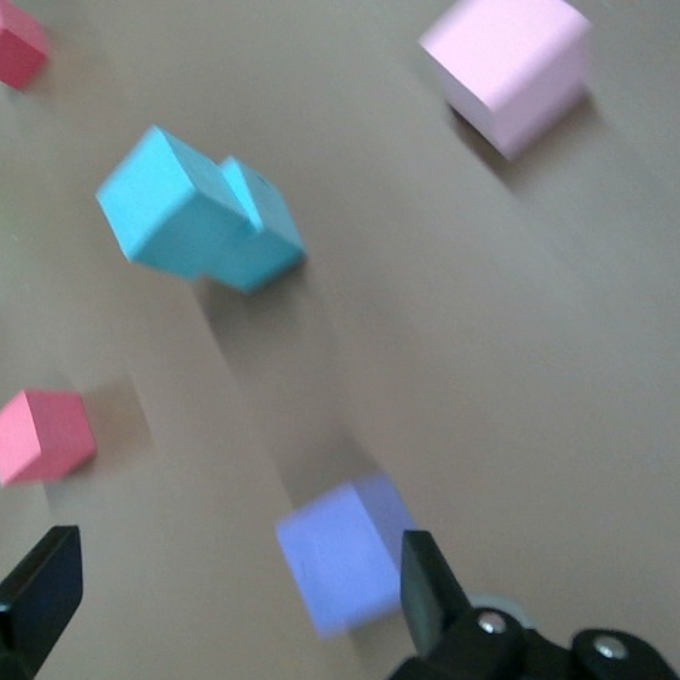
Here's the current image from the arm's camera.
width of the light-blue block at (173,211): 8.4 centimeters.
